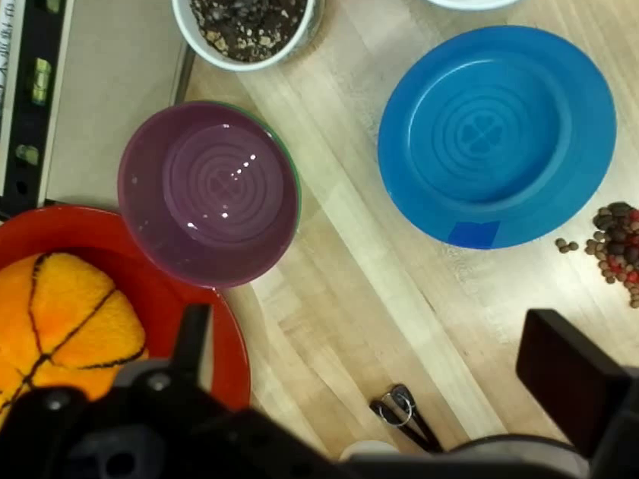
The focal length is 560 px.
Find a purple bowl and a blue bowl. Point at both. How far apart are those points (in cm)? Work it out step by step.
Purple bowl: pixel (209, 182), depth ≈ 39.2 cm
Blue bowl: pixel (496, 144), depth ≈ 34.2 cm
Offset in the image plane ≈ 18.2 cm
Depth offset = 39.2 - 34.2 = 5.0 cm
Straight-line distance = √(offset in the image plane² + depth offset²) = √(18.2² + 5.0²) = 18.9 cm
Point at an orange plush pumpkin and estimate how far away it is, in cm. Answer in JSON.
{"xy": [47, 330], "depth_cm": 37.1}
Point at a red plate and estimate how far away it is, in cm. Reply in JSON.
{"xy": [84, 231], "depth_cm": 42.0}
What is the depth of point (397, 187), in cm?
33.8
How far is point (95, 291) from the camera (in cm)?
39.4
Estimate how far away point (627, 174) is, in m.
0.333
